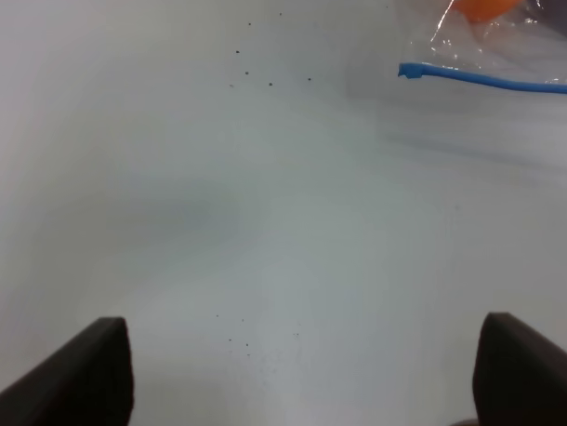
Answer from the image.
From this vantage point, how far off is the surface at 540,33?
[A] 29.1 cm [B] 50.2 cm
[B]

If I'm looking through this camera, how far away is the surface at 96,143?
[A] 90.1 cm [B] 20.8 cm [C] 43.3 cm
[C]

How far is the surface at 218,126 from me, looking through this camera?
[A] 30.5 cm [B] 44.3 cm [C] 21.0 cm [D] 14.5 cm
[B]

Depth estimate for the surface at 342,212, please.
[A] 169.2 cm [B] 19.6 cm [C] 82.5 cm [D] 40.2 cm
[D]

Of the surface at 329,54 and the surface at 468,325, which sits deeper in the scene?
[A] the surface at 468,325 [B] the surface at 329,54
[B]

What is the distance between the surface at 437,170 and the surface at 540,33, measured point to point?
[A] 33.6 cm [B] 18.6 cm [C] 5.7 cm [D] 10.3 cm
[B]

